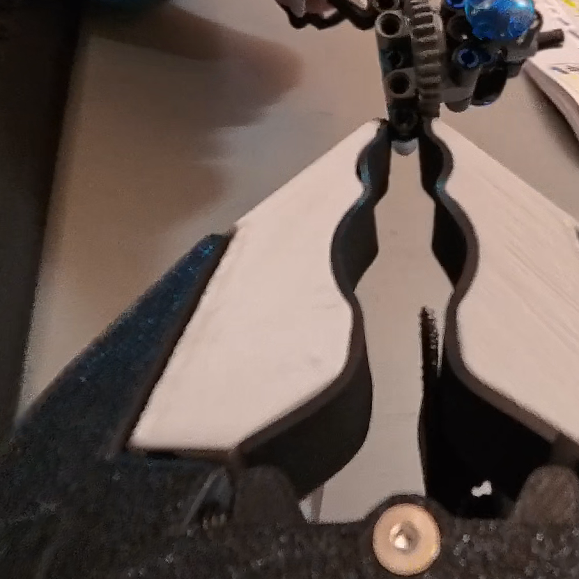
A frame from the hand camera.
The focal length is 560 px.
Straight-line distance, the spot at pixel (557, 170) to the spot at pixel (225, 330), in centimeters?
about 27.1cm
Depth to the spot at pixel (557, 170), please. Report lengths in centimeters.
about 28.9cm
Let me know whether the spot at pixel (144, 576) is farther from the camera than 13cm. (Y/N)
N
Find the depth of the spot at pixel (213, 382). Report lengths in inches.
about 3.1in
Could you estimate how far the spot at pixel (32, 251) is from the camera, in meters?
about 0.244m
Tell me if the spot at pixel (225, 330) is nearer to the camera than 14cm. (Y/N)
Y
